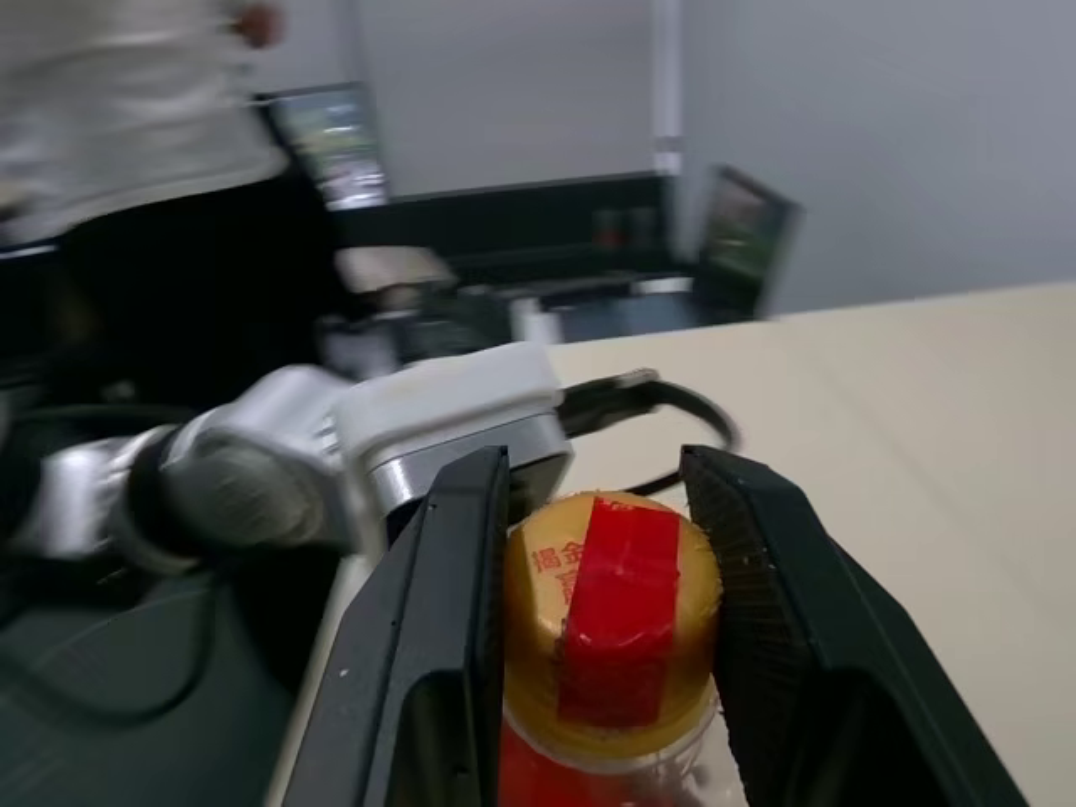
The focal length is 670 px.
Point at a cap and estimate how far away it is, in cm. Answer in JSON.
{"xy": [547, 545], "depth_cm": 8.2}
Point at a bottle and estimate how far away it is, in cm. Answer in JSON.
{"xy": [611, 575], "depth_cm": 7.8}
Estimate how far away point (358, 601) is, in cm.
6.7
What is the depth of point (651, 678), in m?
0.075
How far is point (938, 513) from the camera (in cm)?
42.9
